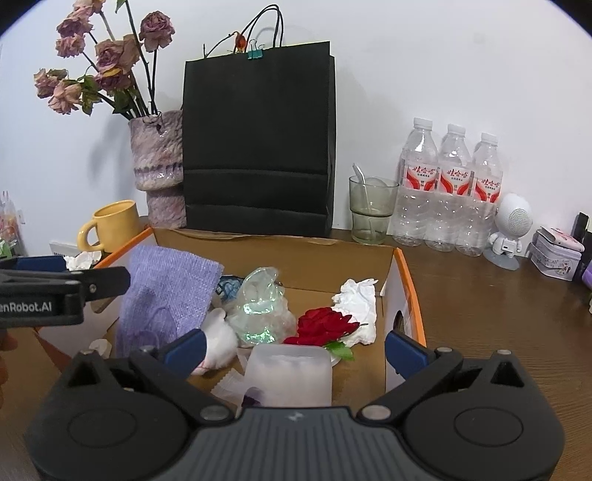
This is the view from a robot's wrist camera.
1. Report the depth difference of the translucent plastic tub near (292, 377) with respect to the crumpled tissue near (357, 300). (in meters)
-0.088
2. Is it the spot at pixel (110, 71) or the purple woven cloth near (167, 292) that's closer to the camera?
purple woven cloth near (167, 292)
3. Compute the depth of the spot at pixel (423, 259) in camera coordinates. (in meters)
0.429
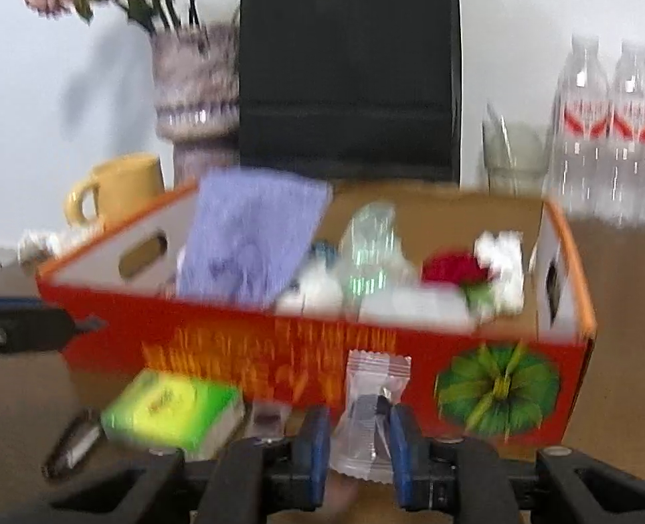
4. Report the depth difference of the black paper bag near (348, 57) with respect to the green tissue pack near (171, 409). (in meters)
0.267
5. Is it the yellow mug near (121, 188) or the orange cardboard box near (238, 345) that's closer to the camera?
orange cardboard box
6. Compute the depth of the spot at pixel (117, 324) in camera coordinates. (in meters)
0.277
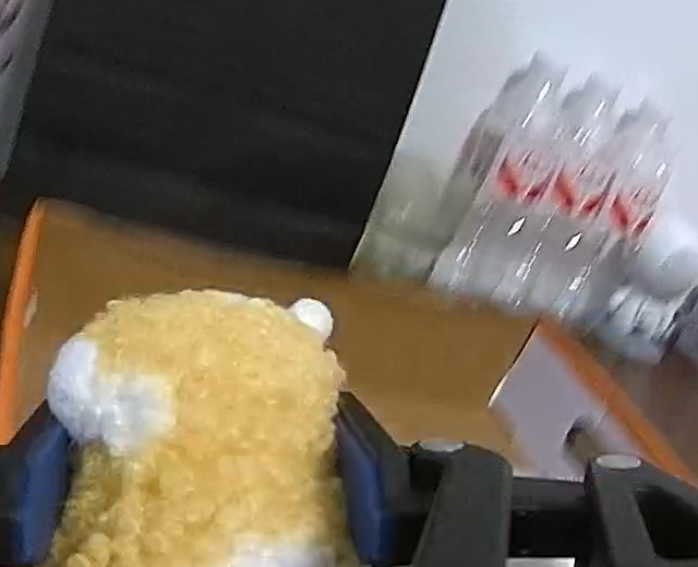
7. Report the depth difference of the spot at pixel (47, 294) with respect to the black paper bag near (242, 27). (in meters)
-0.087
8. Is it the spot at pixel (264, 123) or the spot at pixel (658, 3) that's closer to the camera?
spot at pixel (264, 123)
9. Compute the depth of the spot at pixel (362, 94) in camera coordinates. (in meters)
0.548
